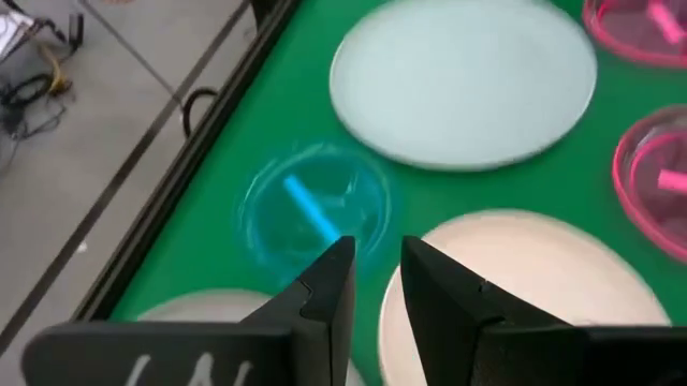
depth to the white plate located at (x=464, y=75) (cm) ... 37.4
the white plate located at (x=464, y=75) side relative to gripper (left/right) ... right
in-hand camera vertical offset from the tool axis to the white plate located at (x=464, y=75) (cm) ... up 5.1
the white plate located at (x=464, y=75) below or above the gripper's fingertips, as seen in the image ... above
